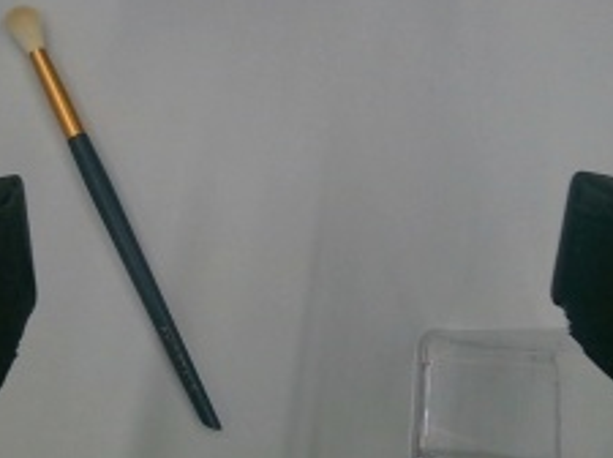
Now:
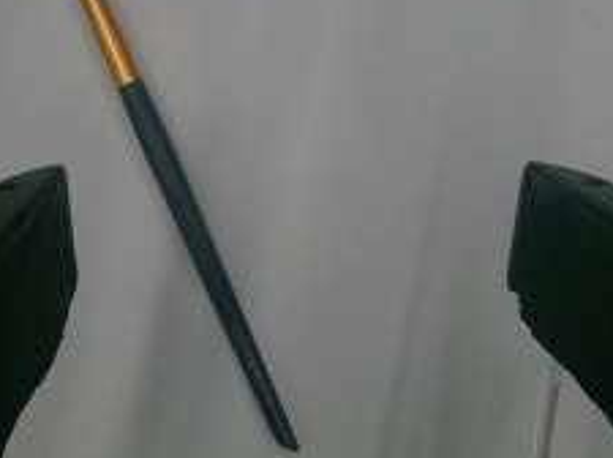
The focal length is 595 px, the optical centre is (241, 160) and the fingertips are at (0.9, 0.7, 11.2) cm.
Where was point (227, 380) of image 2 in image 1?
[158, 371]
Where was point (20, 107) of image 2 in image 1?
out of view
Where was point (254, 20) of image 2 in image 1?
[177, 87]
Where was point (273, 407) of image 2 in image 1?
[199, 393]
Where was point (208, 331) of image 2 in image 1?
[143, 330]
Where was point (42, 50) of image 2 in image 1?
[3, 111]
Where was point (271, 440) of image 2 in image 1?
[197, 421]
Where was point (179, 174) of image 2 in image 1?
[117, 205]
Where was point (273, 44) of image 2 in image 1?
[192, 105]
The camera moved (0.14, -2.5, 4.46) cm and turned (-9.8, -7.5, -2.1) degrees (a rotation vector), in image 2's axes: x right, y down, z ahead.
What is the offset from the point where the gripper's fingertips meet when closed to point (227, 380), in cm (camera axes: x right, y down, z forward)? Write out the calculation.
In image 1: (158, 371)
Lens distortion: small
Corrected for the turn = (158, 371) rotated by (9.8, 7.5, 2.1) degrees = (233, 259)
Shift in y = 259 - 380 = -121 px
Pixels from centre = 259 - 160 = 99 px
Depth = (focal length * move down - pixels from centre * move ahead) / shift = (595 * (-2.5) - 99 * 4.46) / (-121) = (-1487.5 - 441.54) / (-121) = -1929.04 / (-121) = 15.9 cm
Right of the camera = (x - centre x) * depth / focal length = (227 - 241) * 15.9 / 595 = -0.4 cm
Down from the camera = (y - centre y) * depth / focal length = (380 - 160) * 15.9 / 595 = 5.9 cm
From the fingertips = (right, down, depth) - fingertips = (-0.4, 5.9, 15.9) - (0.9, 0.7, 11.2) = (-1.3, 5.2, 4.7) cm
Between the fingers? no
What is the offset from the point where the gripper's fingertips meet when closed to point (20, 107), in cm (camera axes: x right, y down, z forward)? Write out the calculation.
In image 1: out of view, so can't triangulate
Depth by eye: about 16.6 cm
Right of the camera = (x - centre x) * depth / focal length = (20 - 241) * 16.6 / 595 = -6.2 cm
Down from the camera = (y - centre y) * depth / focal length = (107 - 160) * 16.6 / 595 = -1.5 cm
From the fingertips = (right, down, depth) - fingertips = (-6.2, -1.5, 16.6) - (0.9, 0.7, 11.2) = (-7.1, -2.2, 5.4) cm
Between the fingers? no
